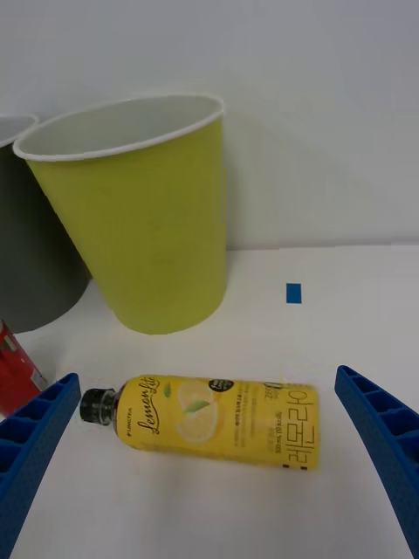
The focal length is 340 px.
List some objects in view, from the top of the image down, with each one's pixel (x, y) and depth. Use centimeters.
- yellow-green bin: [136, 186]; 28.0 cm
- dark gray bin: [43, 274]; 42.4 cm
- blue square: [293, 291]; 44.6 cm
- yellow bottle: [271, 424]; 25.1 cm

